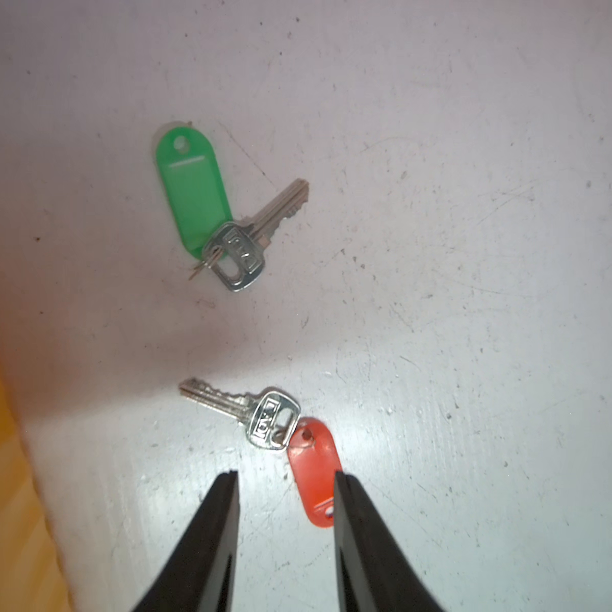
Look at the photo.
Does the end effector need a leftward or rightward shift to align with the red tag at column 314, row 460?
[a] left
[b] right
b
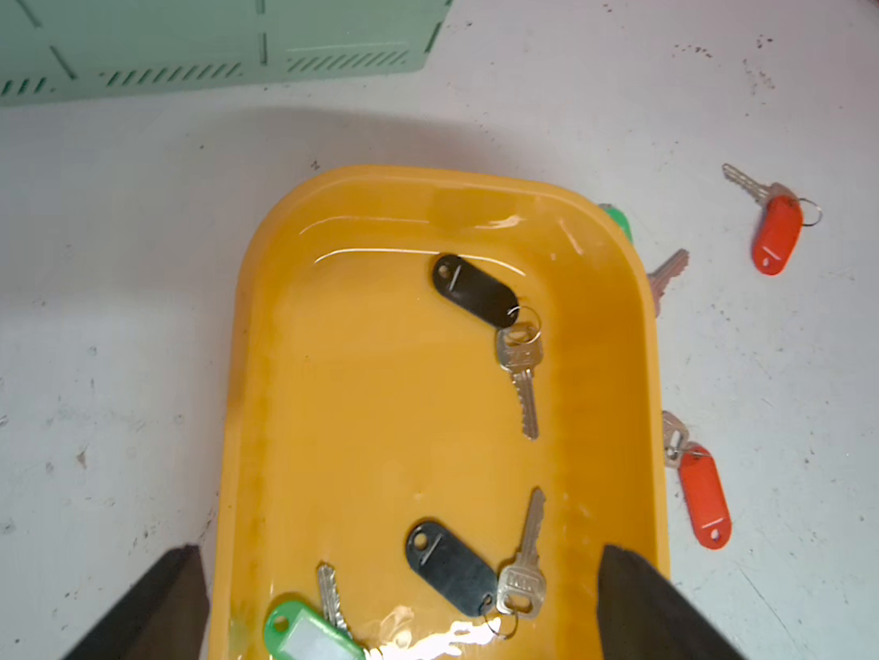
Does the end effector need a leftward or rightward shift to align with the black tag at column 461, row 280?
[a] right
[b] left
a
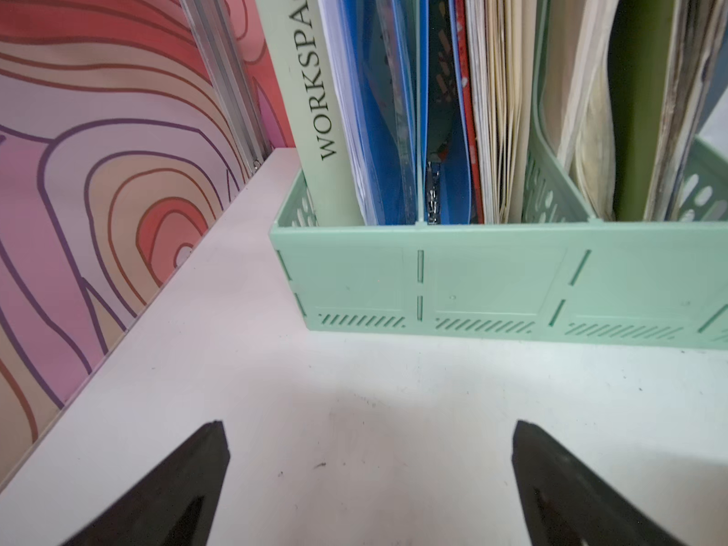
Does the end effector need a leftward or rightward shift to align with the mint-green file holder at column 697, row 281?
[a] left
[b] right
b
